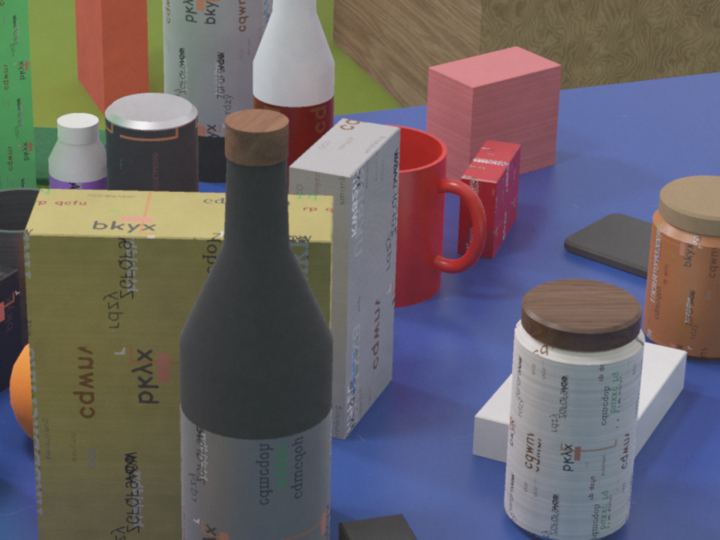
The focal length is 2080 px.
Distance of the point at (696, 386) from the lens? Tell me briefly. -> 4.5 ft.
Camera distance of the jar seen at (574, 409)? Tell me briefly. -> Approximately 3.8 ft.
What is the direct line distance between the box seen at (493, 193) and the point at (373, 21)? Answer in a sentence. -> That's roughly 7.3 ft.
